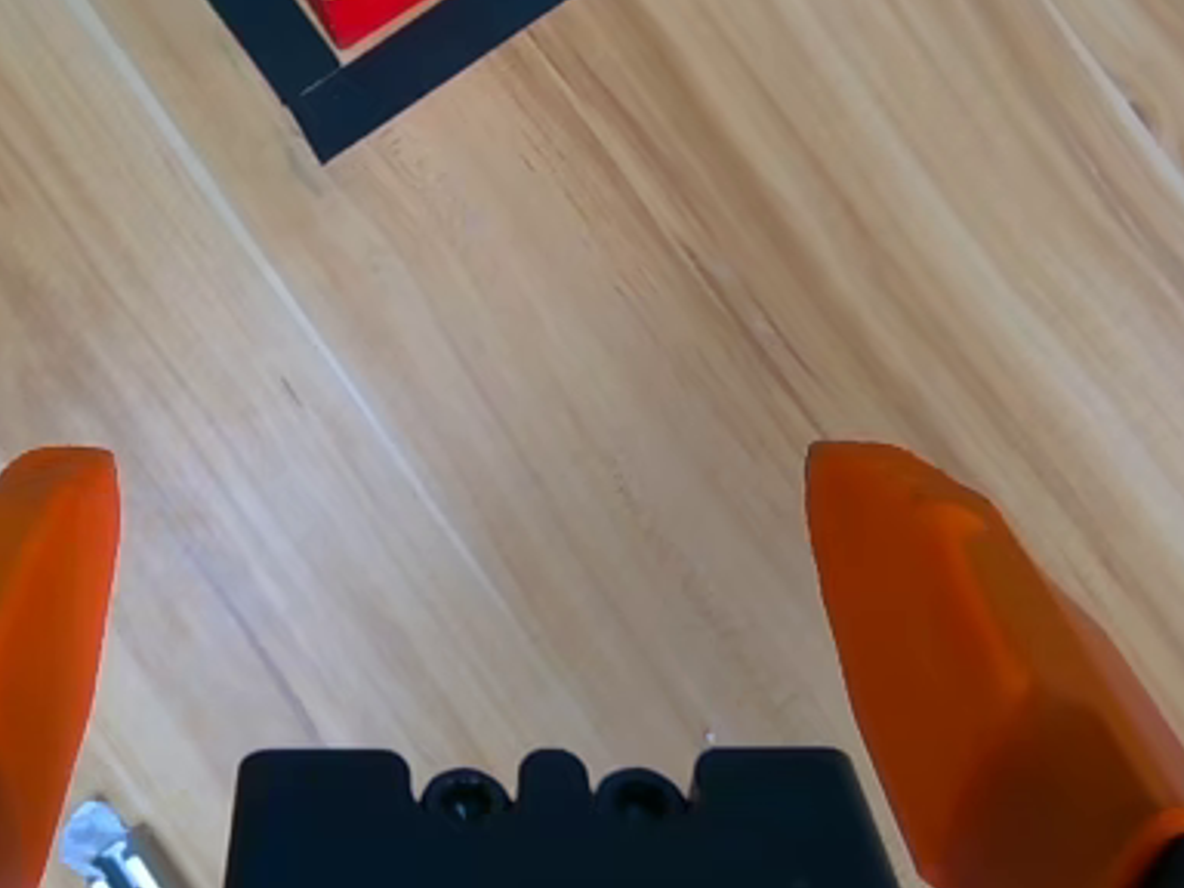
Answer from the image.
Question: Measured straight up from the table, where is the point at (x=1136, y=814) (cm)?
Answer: Approximately 23.4 cm.

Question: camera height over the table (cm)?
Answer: Approximately 32.9 cm.

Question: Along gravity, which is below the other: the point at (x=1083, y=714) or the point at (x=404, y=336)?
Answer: The point at (x=404, y=336).

